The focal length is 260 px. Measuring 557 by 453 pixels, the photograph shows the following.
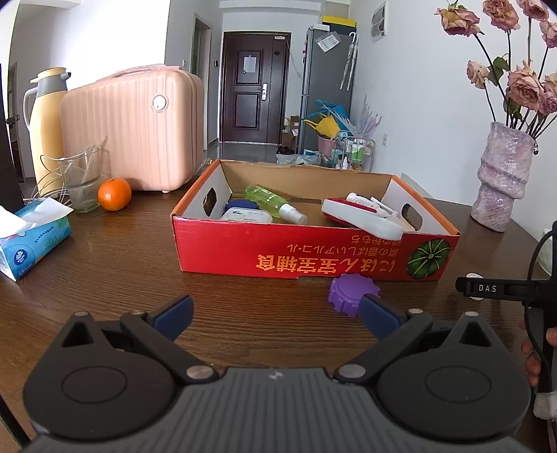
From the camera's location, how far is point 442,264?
274 mm

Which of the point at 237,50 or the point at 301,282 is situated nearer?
the point at 301,282

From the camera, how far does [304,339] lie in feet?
0.699

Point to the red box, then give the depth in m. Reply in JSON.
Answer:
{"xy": [313, 251], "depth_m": 0.259}

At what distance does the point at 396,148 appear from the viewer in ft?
4.886

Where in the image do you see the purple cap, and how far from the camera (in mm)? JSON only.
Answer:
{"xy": [353, 293], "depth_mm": 244}

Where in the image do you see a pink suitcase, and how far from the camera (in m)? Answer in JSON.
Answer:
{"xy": [132, 129], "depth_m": 0.386}

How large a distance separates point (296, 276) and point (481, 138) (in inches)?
37.14

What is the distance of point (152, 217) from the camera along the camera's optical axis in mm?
383

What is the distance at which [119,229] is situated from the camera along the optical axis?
0.346m

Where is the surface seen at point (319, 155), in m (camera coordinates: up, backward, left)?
(0.813, -2.664, -0.440)

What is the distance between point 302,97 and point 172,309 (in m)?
3.001

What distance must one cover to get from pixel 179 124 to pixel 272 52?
4.386m

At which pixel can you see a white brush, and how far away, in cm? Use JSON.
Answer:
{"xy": [362, 220], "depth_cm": 23.9}

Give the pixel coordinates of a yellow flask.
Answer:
[45,122]

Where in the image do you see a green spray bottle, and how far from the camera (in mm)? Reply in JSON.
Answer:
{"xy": [268, 202], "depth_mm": 398}

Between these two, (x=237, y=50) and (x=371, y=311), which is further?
(x=237, y=50)

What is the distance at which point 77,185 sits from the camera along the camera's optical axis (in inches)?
14.21

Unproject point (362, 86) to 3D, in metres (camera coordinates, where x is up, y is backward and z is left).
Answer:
(1.419, -2.159, -0.832)

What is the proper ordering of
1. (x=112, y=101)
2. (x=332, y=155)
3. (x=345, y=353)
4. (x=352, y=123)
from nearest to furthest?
(x=345, y=353) → (x=112, y=101) → (x=332, y=155) → (x=352, y=123)

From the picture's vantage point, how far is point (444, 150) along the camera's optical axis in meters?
0.973

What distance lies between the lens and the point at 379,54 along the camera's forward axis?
164.9 cm

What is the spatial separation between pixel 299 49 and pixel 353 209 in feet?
14.961
